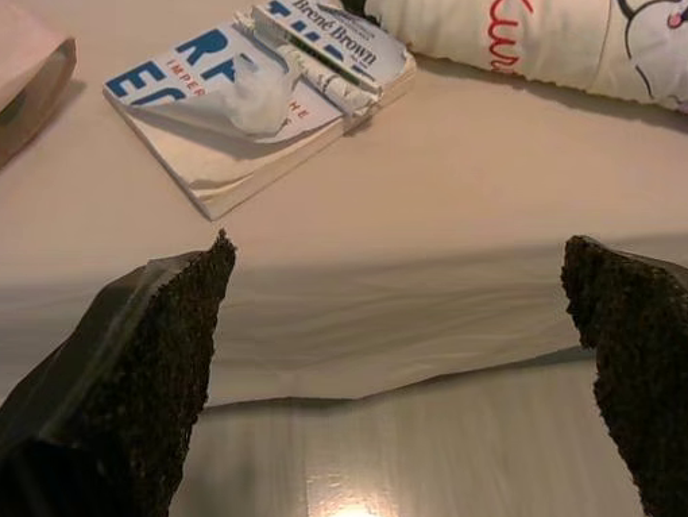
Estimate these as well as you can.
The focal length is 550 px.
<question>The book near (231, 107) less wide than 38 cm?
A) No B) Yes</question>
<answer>B</answer>
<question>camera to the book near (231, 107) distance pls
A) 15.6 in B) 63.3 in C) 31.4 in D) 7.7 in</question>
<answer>A</answer>
